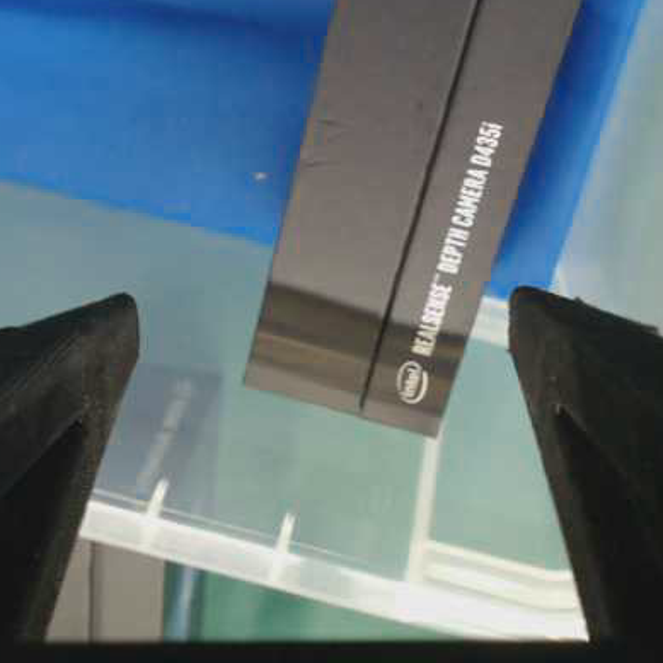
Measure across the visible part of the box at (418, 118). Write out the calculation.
True size ≈ 5.0 cm
Opposite edges: (316, 89), (530, 150)
Size in pixels = √((530 - 316)² + (150 - 89)²) = 223 px
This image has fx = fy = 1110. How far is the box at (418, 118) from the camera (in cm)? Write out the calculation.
Depth = focal length × true size / size in pixels = 1110 × 5.0 / 223 = 24.9 cm
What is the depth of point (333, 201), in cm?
26.0
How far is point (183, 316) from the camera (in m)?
0.337
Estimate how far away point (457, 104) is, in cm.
24.7
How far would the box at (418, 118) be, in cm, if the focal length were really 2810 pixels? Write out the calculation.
Depth = focal length × true size / size in pixels = 2810 × 5.0 / 223 = 63.0 cm
